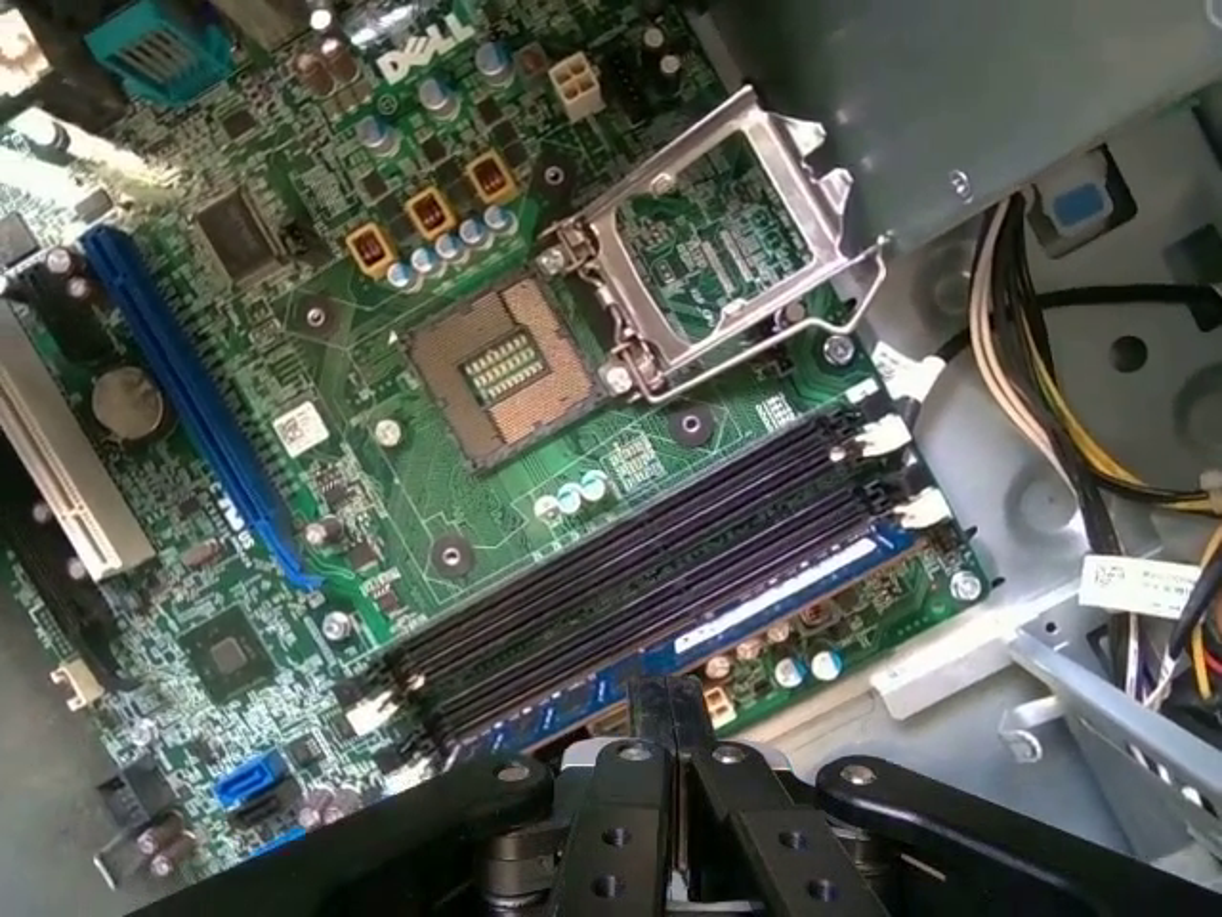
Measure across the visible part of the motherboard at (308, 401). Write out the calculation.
Actual size ≈ 22.4 cm
Edge pixels: (13, 482), (831, 259)
Size in the image = sqrt((831 - 13)^2 + (482 - 259)^2) = 848 px
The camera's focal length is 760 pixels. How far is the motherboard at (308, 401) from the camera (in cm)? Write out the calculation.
Distance from the camera = focal length * actual size / size in the image = 760 * 22.4 / 848 = 20.1 cm
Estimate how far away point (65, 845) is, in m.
0.200
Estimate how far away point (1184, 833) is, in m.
0.167
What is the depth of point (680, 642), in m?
0.186
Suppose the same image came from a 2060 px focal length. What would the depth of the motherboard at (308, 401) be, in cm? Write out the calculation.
Distance from the camera = focal length * actual size / size in the image = 2060 * 22.4 / 848 = 54.4 cm
